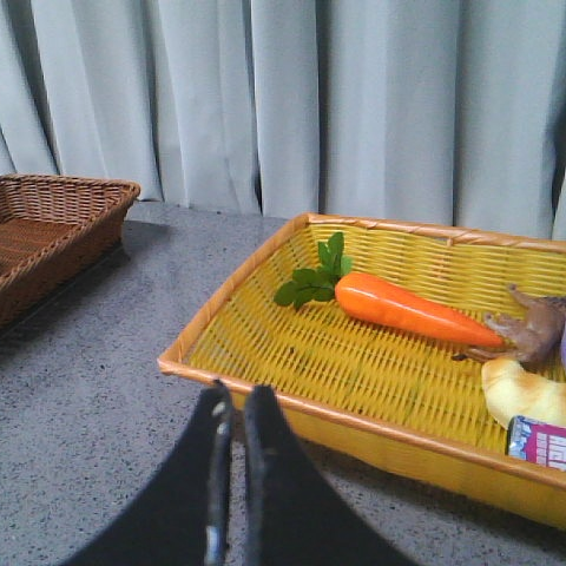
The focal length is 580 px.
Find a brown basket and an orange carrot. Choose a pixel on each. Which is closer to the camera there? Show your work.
Brown basket: at (44, 226), depth ≈ 78.0 cm
Orange carrot: at (372, 300), depth ≈ 49.9 cm
Depths: 49.9 < 78.0
Closer: orange carrot
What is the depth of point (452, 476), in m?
0.33
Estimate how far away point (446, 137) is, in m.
0.64
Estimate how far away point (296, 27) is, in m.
0.64
